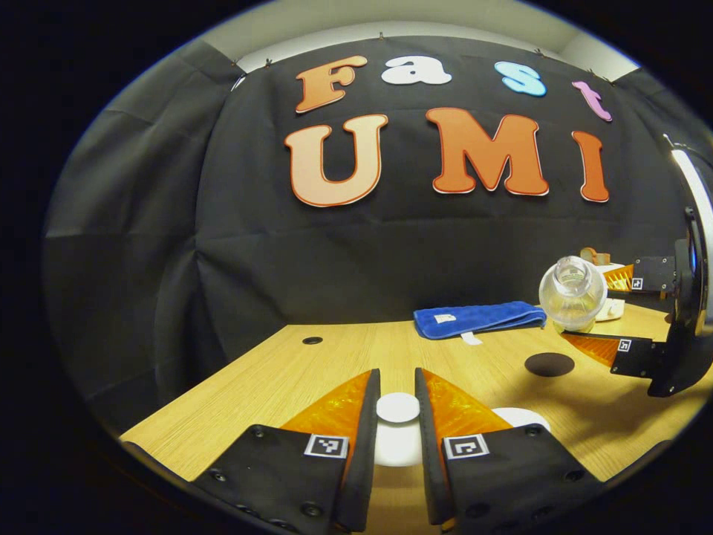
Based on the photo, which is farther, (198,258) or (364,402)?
(198,258)

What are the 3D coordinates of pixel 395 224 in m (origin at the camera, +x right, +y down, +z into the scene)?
(0.104, -0.135, 0.629)

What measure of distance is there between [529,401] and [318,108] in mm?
954

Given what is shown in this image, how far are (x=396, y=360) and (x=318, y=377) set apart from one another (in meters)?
0.16

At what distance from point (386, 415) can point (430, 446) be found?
0.109 feet

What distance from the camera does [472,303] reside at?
62.0 centimetres

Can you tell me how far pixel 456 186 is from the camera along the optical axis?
0.57 meters

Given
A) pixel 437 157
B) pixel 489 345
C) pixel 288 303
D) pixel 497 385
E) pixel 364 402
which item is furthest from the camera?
pixel 288 303

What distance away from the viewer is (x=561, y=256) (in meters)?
0.51

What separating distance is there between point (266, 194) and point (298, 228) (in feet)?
0.54

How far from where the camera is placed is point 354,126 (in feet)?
1.96

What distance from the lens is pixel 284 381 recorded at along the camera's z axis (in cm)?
37.2

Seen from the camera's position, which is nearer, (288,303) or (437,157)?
(437,157)

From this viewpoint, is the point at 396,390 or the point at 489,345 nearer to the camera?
the point at 396,390

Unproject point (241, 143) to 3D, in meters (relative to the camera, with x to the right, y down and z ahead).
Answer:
(-0.403, -0.463, 0.629)

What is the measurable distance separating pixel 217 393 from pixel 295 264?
466 millimetres

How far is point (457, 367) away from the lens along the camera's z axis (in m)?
0.37

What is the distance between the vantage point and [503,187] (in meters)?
0.53

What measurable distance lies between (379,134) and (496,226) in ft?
1.47

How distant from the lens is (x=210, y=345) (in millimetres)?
630

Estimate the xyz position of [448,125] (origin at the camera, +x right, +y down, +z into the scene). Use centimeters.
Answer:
(24.8, -47.7, 53.8)

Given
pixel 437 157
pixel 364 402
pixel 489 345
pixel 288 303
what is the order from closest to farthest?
pixel 364 402
pixel 489 345
pixel 437 157
pixel 288 303

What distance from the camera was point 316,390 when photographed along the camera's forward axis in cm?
34.3
